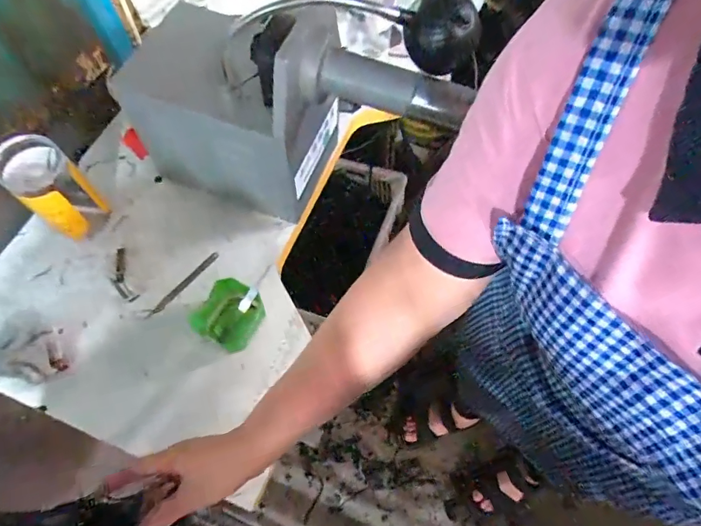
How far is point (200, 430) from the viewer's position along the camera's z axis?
62.0 centimetres

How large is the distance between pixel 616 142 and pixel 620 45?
45 millimetres

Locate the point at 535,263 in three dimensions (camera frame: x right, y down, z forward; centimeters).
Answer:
(12.0, 0.0, 27.8)

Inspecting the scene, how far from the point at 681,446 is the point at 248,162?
1.998ft

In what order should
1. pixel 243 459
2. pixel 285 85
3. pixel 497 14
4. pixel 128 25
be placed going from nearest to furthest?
pixel 243 459 < pixel 285 85 < pixel 128 25 < pixel 497 14

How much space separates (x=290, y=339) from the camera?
25.47 inches

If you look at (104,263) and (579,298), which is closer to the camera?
(579,298)

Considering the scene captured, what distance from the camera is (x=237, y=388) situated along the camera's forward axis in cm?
64.9

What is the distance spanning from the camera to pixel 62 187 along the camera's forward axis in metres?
0.599

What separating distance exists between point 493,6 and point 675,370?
120.5 cm

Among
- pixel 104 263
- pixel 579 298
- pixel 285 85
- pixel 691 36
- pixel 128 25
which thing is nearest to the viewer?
pixel 691 36

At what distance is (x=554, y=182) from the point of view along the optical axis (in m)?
0.245

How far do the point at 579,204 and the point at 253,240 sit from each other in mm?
573

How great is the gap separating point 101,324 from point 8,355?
0.118m

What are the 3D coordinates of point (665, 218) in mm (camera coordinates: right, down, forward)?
(145, -21, 197)

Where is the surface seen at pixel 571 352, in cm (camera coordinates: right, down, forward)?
(14.5, 5.9, 28.2)

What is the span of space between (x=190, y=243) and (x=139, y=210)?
0.339ft

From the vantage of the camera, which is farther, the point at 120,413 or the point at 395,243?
the point at 120,413

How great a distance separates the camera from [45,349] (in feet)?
2.021

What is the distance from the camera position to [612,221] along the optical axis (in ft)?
0.762

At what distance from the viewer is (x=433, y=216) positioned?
0.341m

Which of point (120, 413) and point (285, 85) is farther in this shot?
point (120, 413)

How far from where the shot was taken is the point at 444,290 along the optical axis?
41.3 cm
